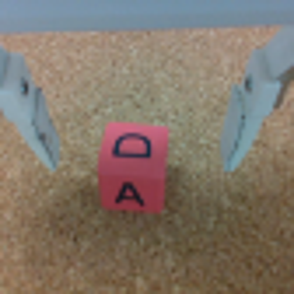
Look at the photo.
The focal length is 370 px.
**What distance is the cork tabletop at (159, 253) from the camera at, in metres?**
0.194

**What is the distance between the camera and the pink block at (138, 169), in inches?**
7.0

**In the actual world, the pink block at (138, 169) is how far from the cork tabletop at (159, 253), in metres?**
0.049

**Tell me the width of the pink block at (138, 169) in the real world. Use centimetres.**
3.1

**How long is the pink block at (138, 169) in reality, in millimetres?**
44

